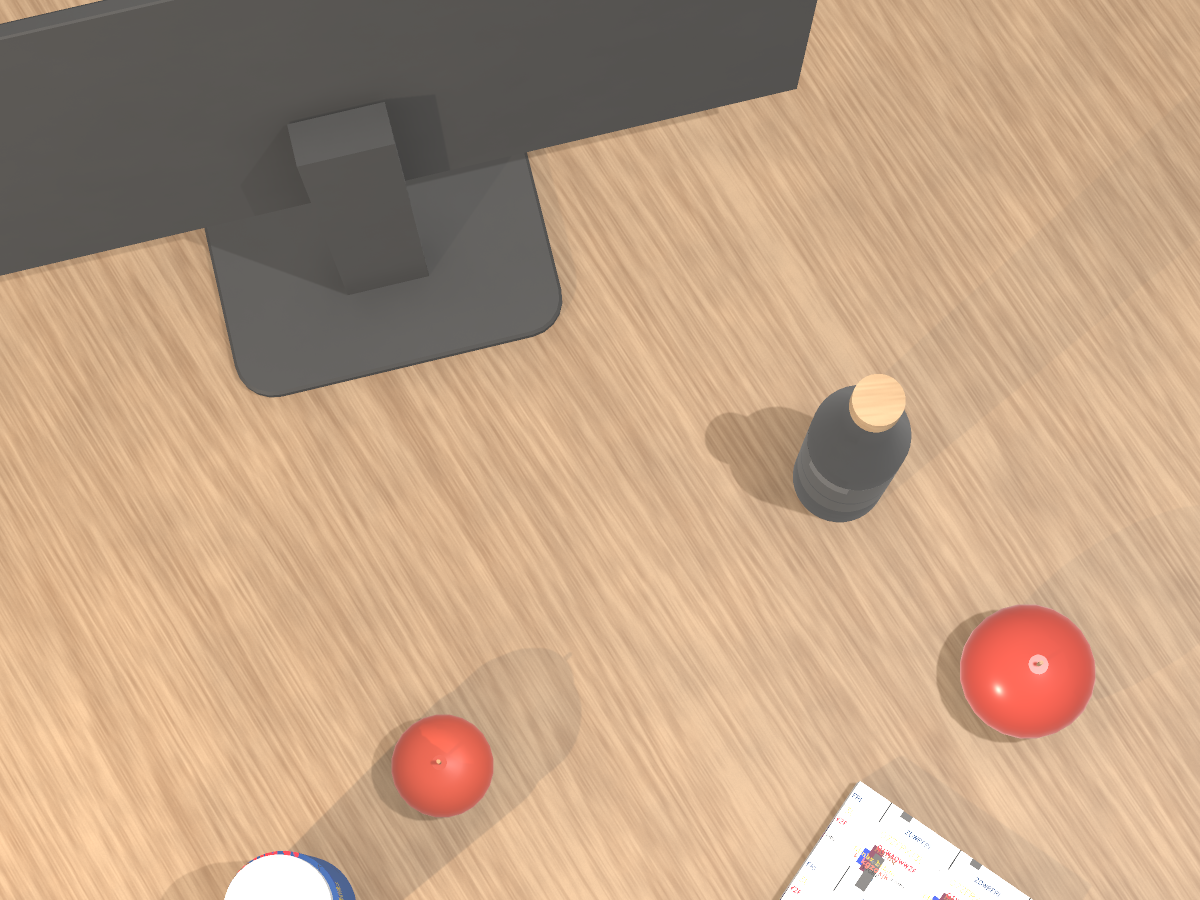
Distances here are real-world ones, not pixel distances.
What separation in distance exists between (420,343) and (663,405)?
0.164 meters

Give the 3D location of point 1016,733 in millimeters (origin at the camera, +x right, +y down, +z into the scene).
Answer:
(258, 176, 1484)

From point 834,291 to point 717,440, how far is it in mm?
128

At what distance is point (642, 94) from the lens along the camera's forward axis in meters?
1.417

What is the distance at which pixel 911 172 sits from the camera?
1.605 m

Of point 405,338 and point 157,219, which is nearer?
point 157,219

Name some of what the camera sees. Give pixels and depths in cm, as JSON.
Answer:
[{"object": "monitor", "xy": [334, 102], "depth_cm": 130.7}]

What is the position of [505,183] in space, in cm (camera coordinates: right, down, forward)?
(-6.3, -17.7, 159.3)

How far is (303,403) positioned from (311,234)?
0.370 ft

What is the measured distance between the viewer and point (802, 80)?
161.8 centimetres

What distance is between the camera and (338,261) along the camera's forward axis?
1.501 m

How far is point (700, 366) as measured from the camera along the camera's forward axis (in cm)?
157.9

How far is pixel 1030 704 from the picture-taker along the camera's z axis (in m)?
1.464

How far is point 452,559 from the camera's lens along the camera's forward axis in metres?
1.553

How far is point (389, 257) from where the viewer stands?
1519 mm

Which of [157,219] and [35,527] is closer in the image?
[157,219]

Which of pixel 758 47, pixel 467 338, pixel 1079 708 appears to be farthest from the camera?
pixel 467 338

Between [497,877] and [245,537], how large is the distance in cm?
27.3
